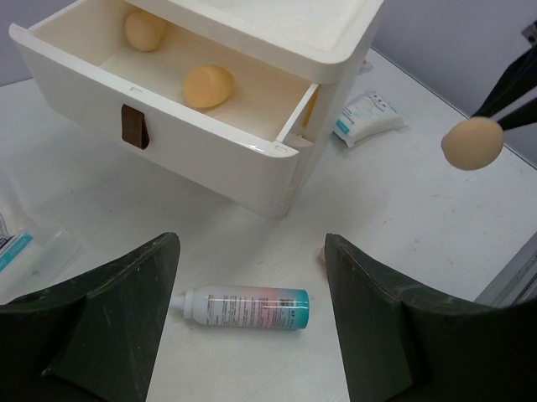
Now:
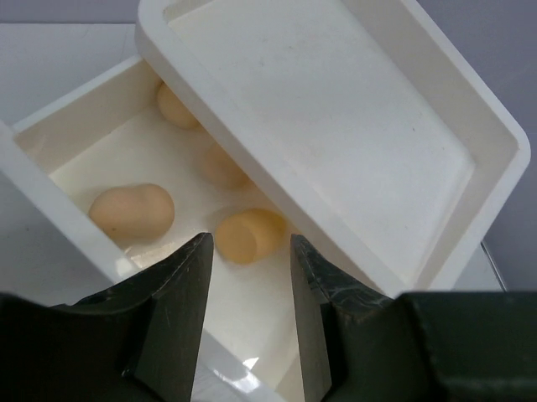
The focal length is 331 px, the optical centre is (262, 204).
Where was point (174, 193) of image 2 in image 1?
[153, 87]
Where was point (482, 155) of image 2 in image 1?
out of view
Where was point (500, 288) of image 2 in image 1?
[522, 159]
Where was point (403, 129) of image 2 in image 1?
out of view
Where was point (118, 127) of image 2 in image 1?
[105, 60]
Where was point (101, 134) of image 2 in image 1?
[93, 62]
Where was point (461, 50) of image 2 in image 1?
out of view
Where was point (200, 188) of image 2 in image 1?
[171, 81]
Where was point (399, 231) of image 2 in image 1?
[310, 31]
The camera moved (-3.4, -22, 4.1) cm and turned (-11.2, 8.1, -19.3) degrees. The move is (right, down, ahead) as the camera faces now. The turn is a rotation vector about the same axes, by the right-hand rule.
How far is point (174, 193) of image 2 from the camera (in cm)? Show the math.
Match in image 1: (153, 87)
Lens distortion: small
With the camera's turn undone = (153, 87) rotated by (11.2, -8.1, 19.3) degrees = (149, -45)
Shift in y = -45 − 193 = -238 px
Pixels from centre = -45 − 204 = -249 px
Depth = (focal length × move down − pixels from centre × move ahead) ÷ shift = (331 × (-22) − (-249) × 4.1) ÷ (-238) = (-7282 − (-1020.9)) ÷ (-238) = -6261.1 ÷ (-238) = 26.3 cm
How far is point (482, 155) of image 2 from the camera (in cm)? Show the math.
Match in image 1: out of view, so can't triangulate
Estimated depth ≈ 28.4 cm
